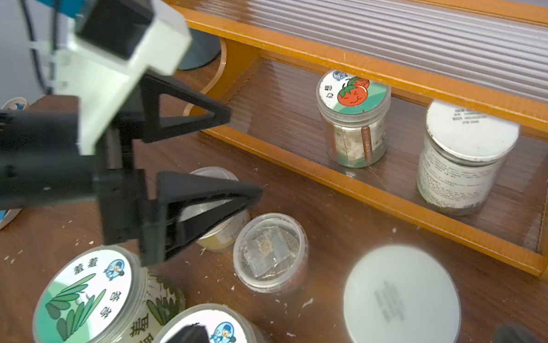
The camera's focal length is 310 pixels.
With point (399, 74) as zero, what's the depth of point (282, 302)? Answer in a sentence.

The additional distance from the camera to point (282, 302), beyond point (399, 74), is 8.4 centimeters.

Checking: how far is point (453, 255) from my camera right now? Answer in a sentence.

The scene depth at point (453, 255) is 31.1 centimeters.

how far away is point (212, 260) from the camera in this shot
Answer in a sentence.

In this image, the depth of point (212, 260) is roughly 39.2 centimeters.

